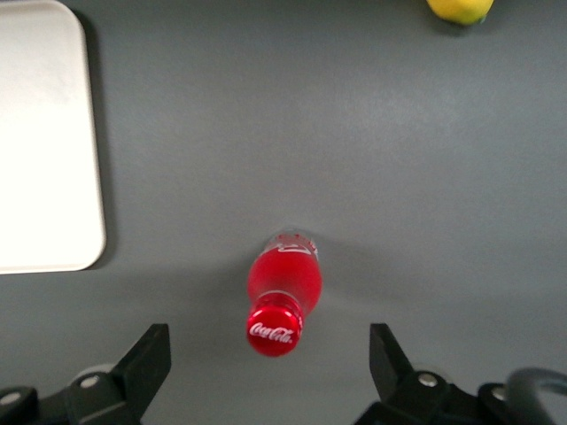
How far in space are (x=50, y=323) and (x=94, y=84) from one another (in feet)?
0.842

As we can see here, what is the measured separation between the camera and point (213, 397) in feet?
1.184

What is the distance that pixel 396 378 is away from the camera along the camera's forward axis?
0.102m

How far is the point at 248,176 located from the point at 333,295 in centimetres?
14.7

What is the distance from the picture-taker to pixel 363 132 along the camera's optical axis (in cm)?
33.2

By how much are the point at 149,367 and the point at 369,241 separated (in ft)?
0.839

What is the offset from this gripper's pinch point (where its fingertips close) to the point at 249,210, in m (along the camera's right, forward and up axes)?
(-0.029, 0.188, 0.056)

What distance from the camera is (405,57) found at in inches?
12.77

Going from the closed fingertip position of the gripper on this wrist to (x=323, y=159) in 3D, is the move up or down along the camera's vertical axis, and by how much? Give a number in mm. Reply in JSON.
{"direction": "up", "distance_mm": 106}

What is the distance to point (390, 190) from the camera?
1.099 ft

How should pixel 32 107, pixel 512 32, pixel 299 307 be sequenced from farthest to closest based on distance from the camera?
pixel 32 107
pixel 512 32
pixel 299 307

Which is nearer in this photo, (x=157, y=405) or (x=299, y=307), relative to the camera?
(x=299, y=307)

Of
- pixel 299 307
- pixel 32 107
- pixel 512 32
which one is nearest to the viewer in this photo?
pixel 299 307

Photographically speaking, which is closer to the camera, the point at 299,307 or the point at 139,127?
the point at 299,307

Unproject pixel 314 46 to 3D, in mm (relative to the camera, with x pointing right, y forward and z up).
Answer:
(26, 327, 161)

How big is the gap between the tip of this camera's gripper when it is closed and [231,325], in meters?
0.214

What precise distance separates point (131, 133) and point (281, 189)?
0.530ft

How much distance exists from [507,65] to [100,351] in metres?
0.502

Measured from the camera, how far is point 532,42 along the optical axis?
0.318 m

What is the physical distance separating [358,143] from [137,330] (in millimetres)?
299

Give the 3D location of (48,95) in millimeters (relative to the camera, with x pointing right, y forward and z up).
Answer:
(-242, 342, 119)

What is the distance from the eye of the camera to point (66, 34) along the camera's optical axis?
1.100ft

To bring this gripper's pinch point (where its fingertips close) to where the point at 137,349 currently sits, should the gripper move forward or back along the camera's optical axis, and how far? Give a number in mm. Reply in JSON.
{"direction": "back", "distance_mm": 35}

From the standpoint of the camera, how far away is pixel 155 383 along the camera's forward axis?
0.128 meters

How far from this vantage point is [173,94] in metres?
0.337

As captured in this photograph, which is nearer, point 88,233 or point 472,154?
point 472,154

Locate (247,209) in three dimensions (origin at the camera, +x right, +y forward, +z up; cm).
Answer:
(-4.0, 34.3, 0.4)
